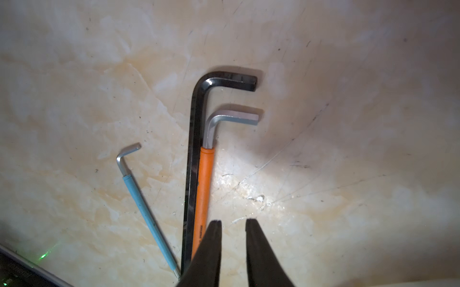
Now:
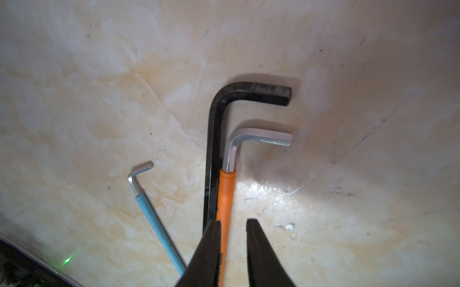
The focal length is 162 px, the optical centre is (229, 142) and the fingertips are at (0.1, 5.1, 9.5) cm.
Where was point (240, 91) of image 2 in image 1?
[217, 78]
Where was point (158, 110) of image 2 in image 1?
[147, 96]
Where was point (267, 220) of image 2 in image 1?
[241, 193]
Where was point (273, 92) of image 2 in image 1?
[243, 80]
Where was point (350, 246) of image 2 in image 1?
[309, 213]
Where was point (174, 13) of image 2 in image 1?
[164, 14]
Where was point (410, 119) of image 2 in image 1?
[345, 104]
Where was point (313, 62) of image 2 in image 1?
[273, 58]
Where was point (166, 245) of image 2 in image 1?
[150, 225]
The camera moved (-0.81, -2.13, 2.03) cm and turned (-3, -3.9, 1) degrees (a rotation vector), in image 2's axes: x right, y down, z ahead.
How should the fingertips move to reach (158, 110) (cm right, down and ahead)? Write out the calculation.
Match in image 1: (147, 96)
Lens distortion: small
With the camera's turn undone = (147, 96) rotated by (3, 3.9, -1) degrees = (158, 90)
Parallax in y = 90 - 110 = -20 px
Pixels from centre = 90 - 142 = -52 px
Depth = (focal length · move down - pixels from centre · move ahead) / parallax = (162 · (-2.13) - (-52) · 2.03) / (-20) = (-345.06 - (-105.56)) / (-20) = -239.5 / (-20) = 12.0 cm
Right of the camera ≈ -5.3 cm
Down from the camera ≈ -2.2 cm
Offset = (right, down, depth) - fingertips = (-5.3, -2.2, 12.0) - (0.1, 5.1, 9.5) = (-5.4, -7.3, 2.5) cm
Is that point where the fingertips would close? no
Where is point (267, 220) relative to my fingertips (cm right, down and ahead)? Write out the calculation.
Match in image 1: (241, 193)
Lens distortion: small
With the camera's turn undone = (241, 193) rotated by (3, 3.9, -1) degrees = (253, 184)
Parallax in y = 184 - 220 = -36 px
Pixels from centre = 184 - 142 = 42 px
Depth = (focal length · move down - pixels from centre · move ahead) / parallax = (162 · (-2.13) - 42 · 2.03) / (-36) = (-345.06 - 85.26) / (-36) = -430.32 / (-36) = 12.0 cm
Right of the camera ≈ 2.8 cm
Down from the camera ≈ 5.4 cm
Offset = (right, down, depth) - fingertips = (2.8, 5.4, 12.0) - (0.1, 5.1, 9.5) = (2.7, 0.3, 2.5) cm
Is that point where the fingertips would close? no
